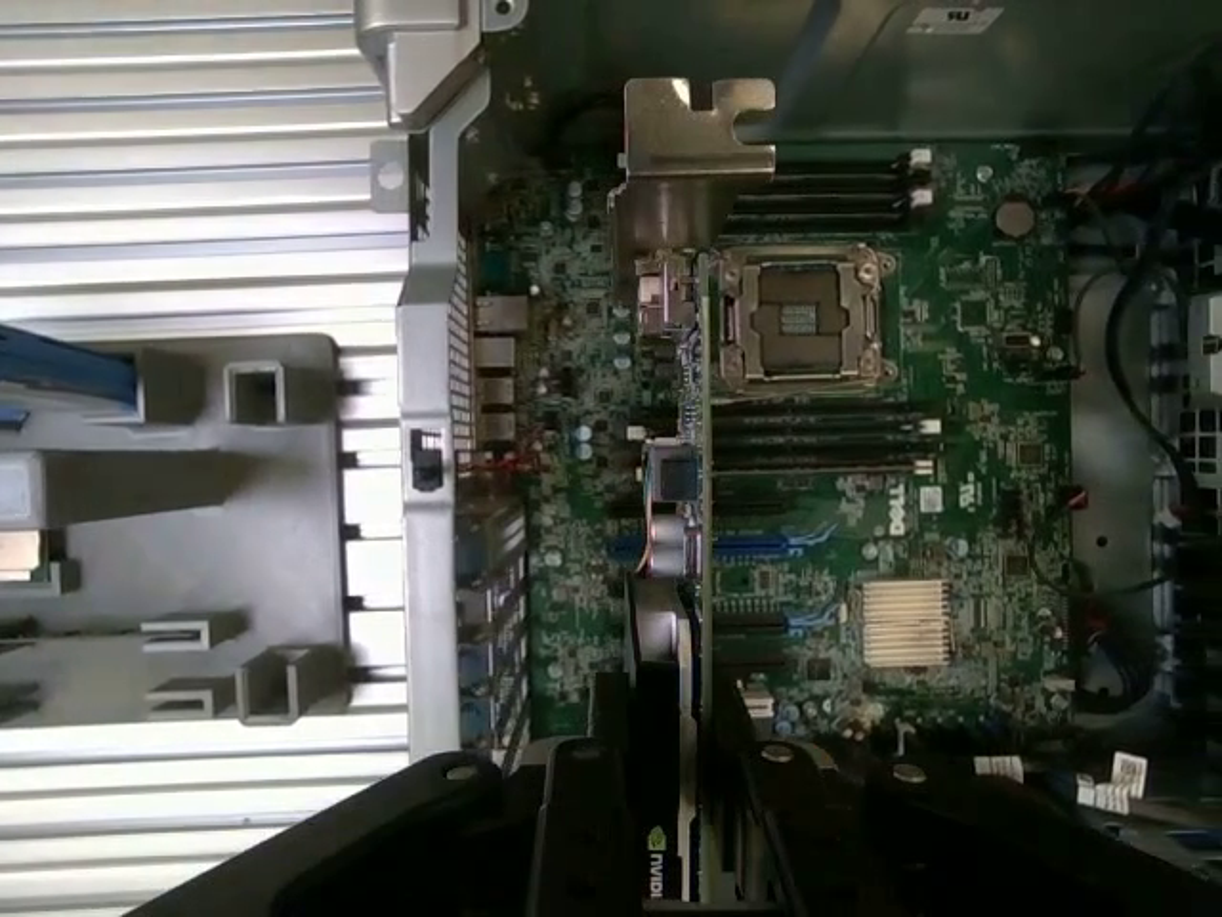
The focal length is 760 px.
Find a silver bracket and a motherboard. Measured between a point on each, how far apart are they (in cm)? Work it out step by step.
Silver bracket: pixel (690, 167), depth ~ 14.3 cm
Motherboard: pixel (884, 472), depth ~ 39.0 cm
Offset in the image plane ~ 14.0 cm
Depth offset = 39.0 - 14.3 = 24.7 cm
Total distance = sqrt(offset in the image plane**2 + depth offset**2) = sqrt(14.0**2 + 24.7**2) = 28.4 cm
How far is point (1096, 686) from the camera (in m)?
0.399
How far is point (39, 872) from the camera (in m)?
0.417
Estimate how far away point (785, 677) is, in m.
0.393
